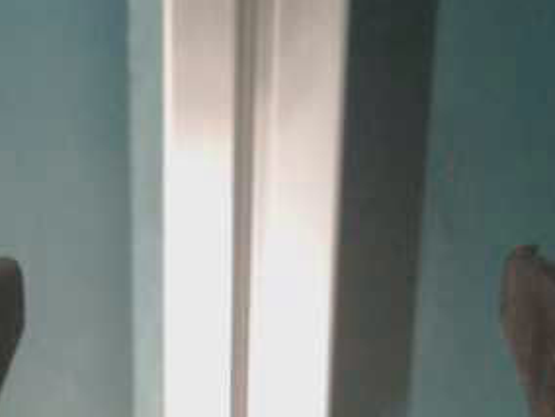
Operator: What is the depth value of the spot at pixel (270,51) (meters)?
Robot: 0.206 m.
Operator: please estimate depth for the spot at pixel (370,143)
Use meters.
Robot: 0.261 m.
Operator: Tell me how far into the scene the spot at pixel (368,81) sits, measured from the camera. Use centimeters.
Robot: 25.7 cm.
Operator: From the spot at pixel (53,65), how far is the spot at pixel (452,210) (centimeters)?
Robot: 8.7 cm.
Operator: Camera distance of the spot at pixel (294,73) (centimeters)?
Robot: 20.7 cm.
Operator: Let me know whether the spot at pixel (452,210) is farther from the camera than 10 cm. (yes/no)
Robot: Yes.
